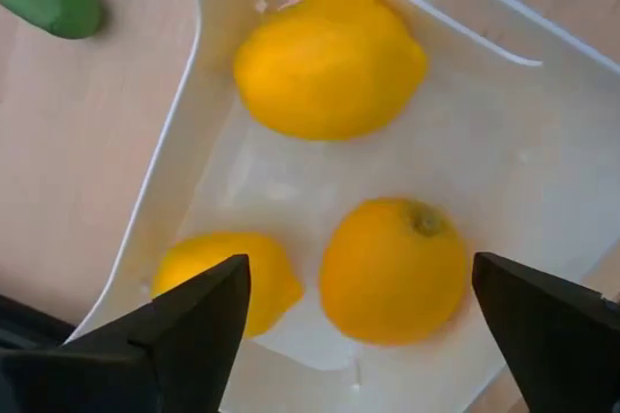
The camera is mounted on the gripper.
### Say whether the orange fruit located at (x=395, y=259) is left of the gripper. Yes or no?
No

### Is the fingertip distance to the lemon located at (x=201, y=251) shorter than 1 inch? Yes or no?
No

